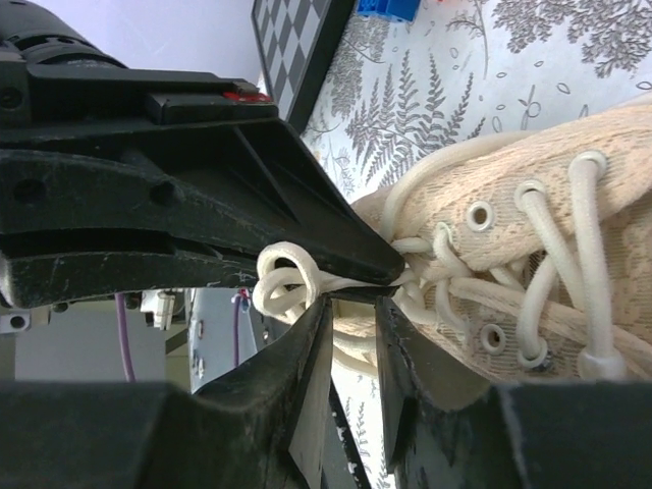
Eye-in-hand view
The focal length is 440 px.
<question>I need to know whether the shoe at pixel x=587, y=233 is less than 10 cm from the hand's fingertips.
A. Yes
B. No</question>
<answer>A. Yes</answer>
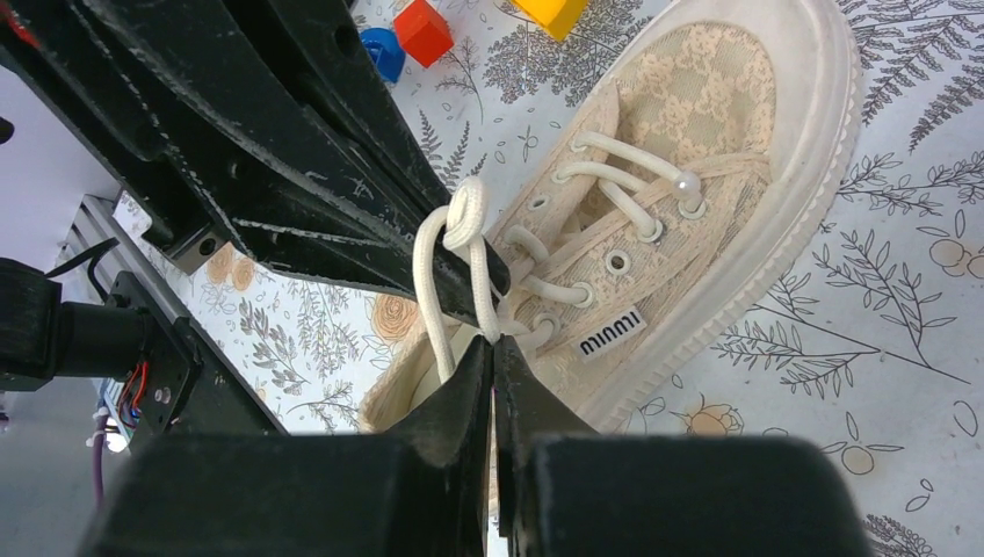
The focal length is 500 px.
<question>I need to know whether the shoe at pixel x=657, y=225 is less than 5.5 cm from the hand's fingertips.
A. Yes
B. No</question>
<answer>B. No</answer>
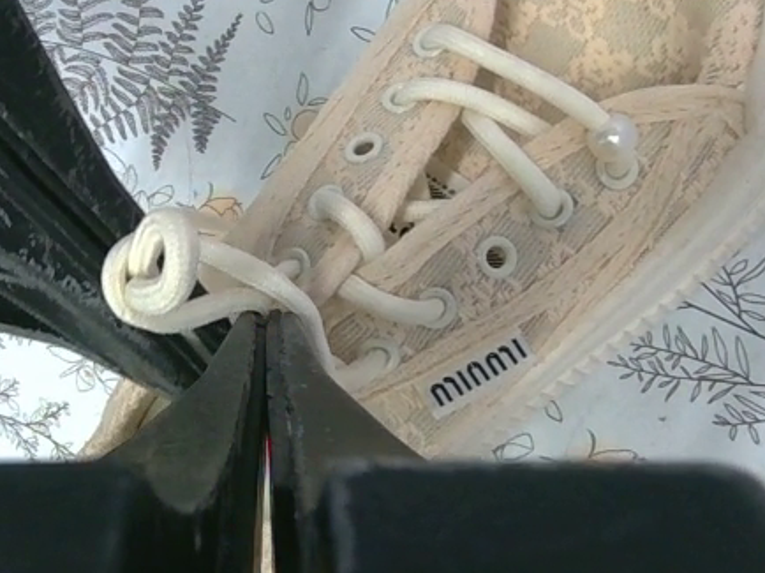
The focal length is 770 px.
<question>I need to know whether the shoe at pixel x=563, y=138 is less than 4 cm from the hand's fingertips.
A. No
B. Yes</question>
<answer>A. No</answer>
